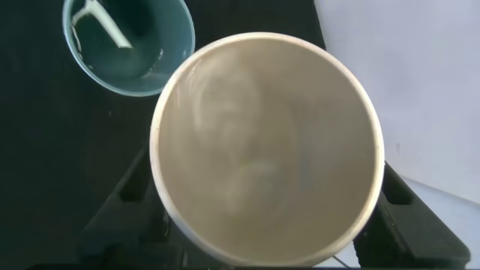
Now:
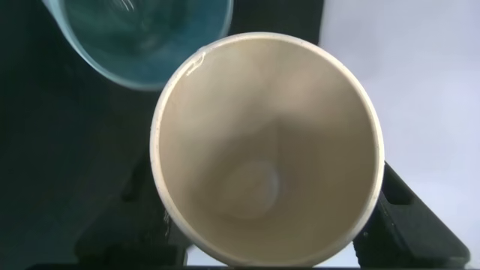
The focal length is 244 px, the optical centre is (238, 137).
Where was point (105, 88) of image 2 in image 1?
[137, 122]
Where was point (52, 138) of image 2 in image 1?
[104, 168]
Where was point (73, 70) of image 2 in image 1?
[112, 112]
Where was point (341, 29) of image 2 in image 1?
[342, 29]
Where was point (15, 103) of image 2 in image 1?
[77, 144]
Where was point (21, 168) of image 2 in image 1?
[86, 195]
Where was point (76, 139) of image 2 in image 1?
[122, 167]
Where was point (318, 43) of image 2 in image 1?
[323, 48]
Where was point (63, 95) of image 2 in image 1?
[107, 133]
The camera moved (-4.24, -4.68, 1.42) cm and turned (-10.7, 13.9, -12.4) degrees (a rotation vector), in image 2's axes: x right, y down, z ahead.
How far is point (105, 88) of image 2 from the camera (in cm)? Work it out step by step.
In image 1: (137, 122)
Lens distortion: small
Corrected for the turn = (137, 122) rotated by (10.7, -13.9, 12.4) degrees = (65, 36)
Shift in y = 36 - 88 = -52 px
Pixels from centre = 36 - 137 = -101 px
Depth = (focal length * move down - pixels from centre * move ahead) / shift = (244 * (-4.68) - (-101) * 1.42) / (-52) = (-1141.92 - (-143.42)) / (-52) = -998.5 / (-52) = 19.2 cm
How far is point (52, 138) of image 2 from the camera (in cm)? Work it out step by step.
In image 1: (104, 168)
Lens distortion: small
Corrected for the turn = (104, 168) rotated by (10.7, -13.9, 12.4) degrees = (13, 81)
Shift in y = 81 - 138 = -57 px
Pixels from centre = 81 - 137 = -56 px
Depth = (focal length * move down - pixels from centre * move ahead) / shift = (244 * (-4.68) - (-56) * 1.42) / (-57) = (-1141.92 - (-79.52)) / (-57) = -1062.4 / (-57) = 18.6 cm
